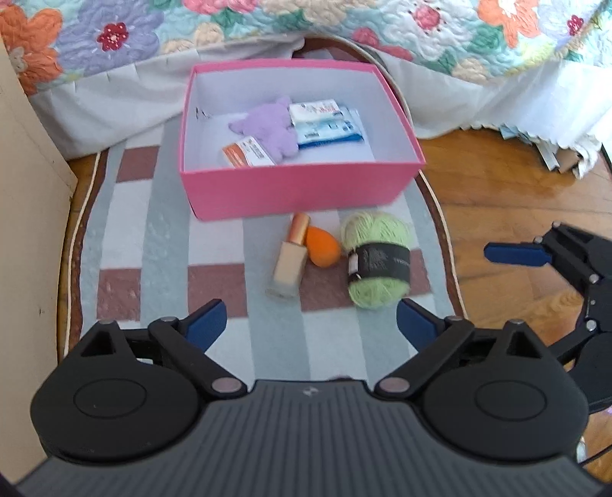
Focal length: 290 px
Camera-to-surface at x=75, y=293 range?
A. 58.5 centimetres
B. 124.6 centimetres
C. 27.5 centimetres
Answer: C
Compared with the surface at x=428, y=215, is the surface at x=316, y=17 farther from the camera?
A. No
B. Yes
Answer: A
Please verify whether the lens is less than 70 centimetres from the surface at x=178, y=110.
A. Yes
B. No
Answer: A
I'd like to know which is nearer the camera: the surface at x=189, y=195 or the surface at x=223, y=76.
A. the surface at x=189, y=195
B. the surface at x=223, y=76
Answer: A
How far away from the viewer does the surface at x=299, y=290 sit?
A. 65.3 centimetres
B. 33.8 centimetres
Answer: B
